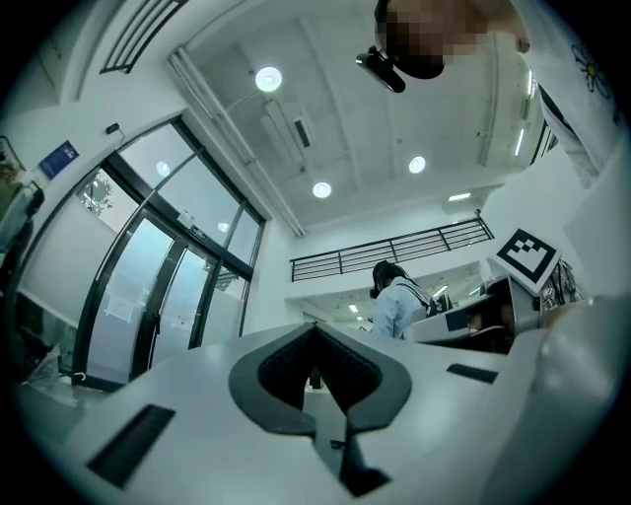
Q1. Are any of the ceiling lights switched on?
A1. Yes, several lights on the ceiling are glowing.

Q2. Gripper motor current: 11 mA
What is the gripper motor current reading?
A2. 11 mA

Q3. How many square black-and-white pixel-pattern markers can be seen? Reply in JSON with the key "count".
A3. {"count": 1}

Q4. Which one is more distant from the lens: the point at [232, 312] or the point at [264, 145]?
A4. the point at [264, 145]

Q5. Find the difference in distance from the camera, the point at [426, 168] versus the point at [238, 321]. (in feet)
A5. 3.4 feet

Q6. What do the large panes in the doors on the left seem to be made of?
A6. They seem to be made of glass.

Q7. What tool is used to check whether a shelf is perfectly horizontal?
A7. A spirit level

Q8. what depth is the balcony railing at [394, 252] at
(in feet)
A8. 12.4 feet

